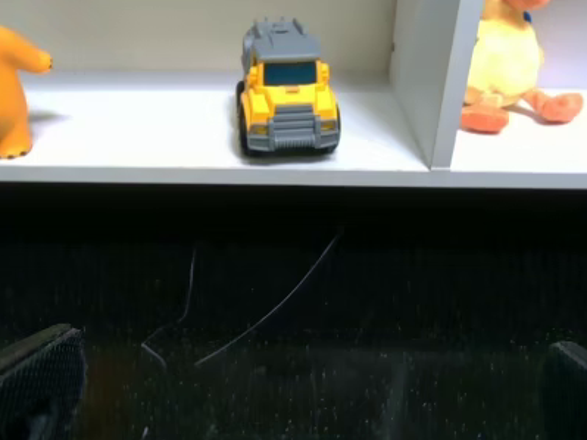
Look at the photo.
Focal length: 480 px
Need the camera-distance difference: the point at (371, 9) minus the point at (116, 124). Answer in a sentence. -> The point at (371, 9) is farther by 3.0 in.
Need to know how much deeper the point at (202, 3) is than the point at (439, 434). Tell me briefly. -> 7.0 in.
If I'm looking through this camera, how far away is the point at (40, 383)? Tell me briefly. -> About 3.3 in.
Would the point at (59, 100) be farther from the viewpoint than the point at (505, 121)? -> Yes
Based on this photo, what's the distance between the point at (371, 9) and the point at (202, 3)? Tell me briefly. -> Close to 6.0 in.
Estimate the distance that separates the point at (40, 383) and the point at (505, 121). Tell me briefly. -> About 13.2 in, straight-line.
